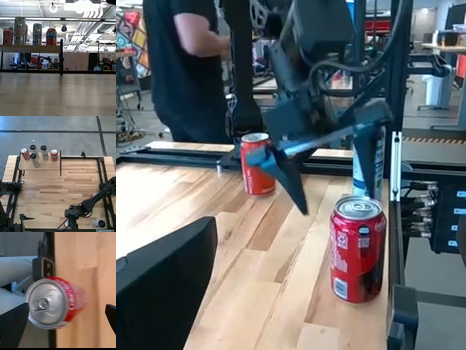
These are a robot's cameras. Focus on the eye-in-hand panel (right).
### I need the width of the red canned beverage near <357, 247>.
0.061 m.

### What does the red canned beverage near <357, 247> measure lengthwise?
0.132 m.

